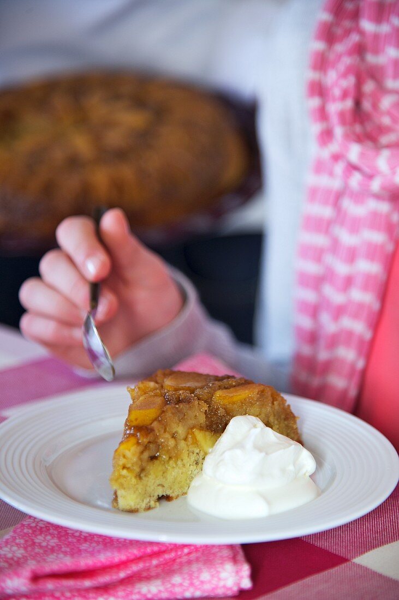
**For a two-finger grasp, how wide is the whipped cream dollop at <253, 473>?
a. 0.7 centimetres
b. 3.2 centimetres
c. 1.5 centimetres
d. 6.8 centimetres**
d

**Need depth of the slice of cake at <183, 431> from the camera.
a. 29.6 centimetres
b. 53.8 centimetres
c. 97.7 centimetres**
b

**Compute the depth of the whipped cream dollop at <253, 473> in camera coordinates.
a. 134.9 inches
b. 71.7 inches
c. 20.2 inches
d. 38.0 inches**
c

